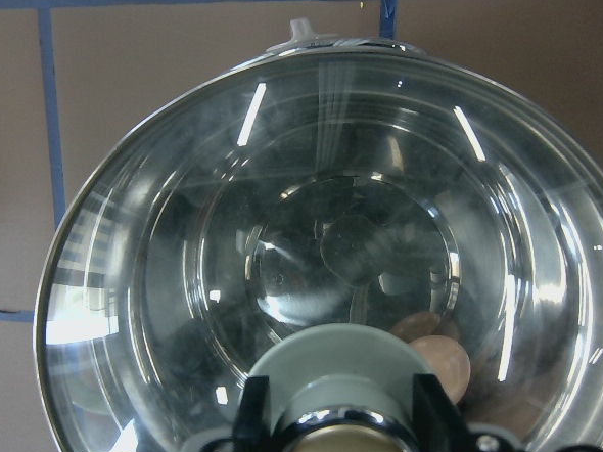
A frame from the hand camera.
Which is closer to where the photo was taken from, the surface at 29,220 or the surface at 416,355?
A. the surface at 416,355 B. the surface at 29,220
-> A. the surface at 416,355
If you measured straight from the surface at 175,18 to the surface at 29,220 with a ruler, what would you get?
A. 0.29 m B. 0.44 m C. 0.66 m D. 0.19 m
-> D. 0.19 m
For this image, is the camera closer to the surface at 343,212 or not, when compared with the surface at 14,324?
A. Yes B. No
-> A. Yes
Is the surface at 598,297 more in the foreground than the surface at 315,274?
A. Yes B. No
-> A. Yes
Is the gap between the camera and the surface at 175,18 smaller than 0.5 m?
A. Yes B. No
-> A. Yes
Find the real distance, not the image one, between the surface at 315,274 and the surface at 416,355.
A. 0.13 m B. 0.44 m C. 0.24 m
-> A. 0.13 m
